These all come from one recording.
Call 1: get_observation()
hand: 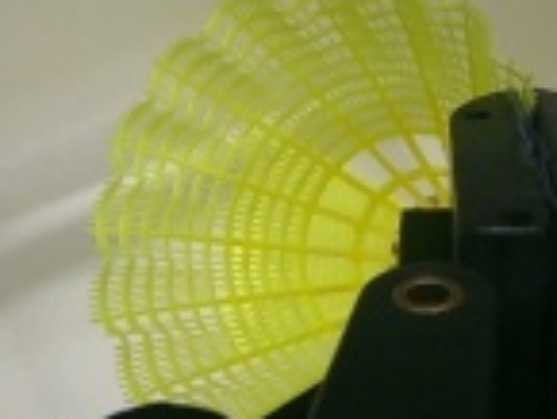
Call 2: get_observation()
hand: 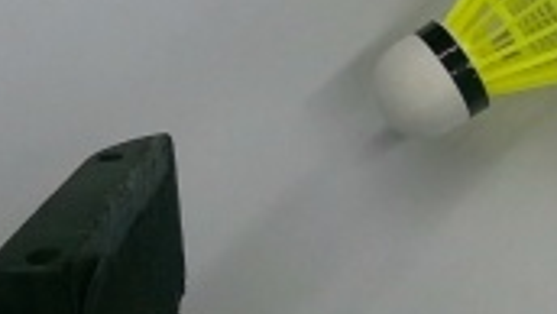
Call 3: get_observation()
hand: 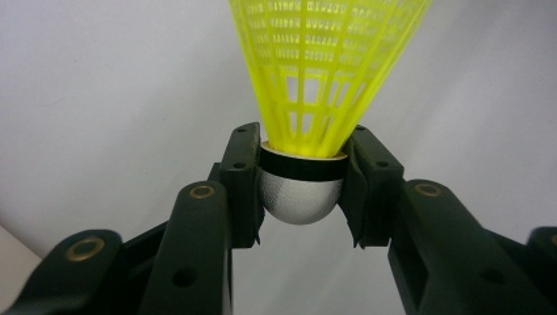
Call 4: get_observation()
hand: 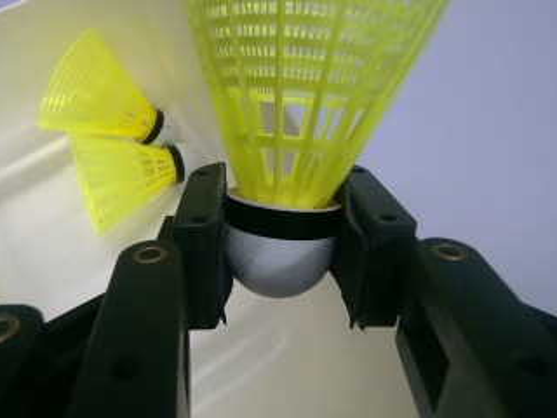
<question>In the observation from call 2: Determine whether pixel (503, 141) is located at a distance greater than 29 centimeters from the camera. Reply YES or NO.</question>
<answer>NO</answer>
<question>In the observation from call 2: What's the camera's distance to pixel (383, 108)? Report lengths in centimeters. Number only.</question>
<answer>18.5</answer>
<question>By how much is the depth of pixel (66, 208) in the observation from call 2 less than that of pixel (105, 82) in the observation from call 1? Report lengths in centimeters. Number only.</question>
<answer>17.0</answer>
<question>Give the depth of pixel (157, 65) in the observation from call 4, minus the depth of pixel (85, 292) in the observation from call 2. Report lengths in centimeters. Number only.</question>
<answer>16.8</answer>
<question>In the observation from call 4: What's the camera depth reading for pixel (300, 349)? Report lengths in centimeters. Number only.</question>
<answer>25.7</answer>
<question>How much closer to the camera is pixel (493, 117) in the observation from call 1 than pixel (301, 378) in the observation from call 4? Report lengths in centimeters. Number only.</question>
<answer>13.3</answer>
